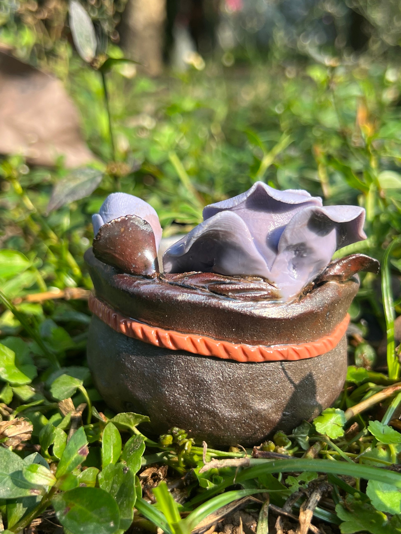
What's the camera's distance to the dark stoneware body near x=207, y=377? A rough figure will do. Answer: 7 inches
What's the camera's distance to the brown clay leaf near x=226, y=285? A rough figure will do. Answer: 7 inches
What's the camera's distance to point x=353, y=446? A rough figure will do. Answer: 8 inches
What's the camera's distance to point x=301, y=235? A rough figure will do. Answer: 7 inches
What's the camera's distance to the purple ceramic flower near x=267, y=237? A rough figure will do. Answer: 7 inches
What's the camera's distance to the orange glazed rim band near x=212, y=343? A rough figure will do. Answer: 7 inches
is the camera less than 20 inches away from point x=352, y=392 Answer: Yes
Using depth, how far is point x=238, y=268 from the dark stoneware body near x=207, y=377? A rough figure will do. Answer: 1 inch
